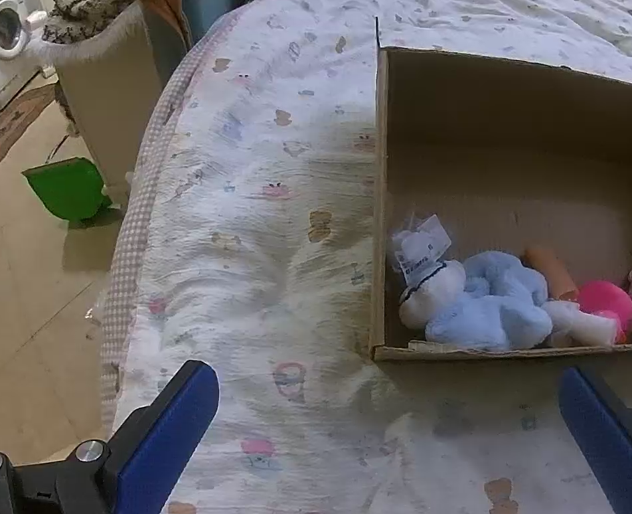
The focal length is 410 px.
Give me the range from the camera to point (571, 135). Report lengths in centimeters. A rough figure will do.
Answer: 27 cm
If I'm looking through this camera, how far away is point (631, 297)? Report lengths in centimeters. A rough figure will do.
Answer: 24 cm
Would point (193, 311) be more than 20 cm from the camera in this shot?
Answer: yes
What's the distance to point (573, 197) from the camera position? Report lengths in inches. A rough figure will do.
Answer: 11 in
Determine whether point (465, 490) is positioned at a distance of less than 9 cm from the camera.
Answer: no
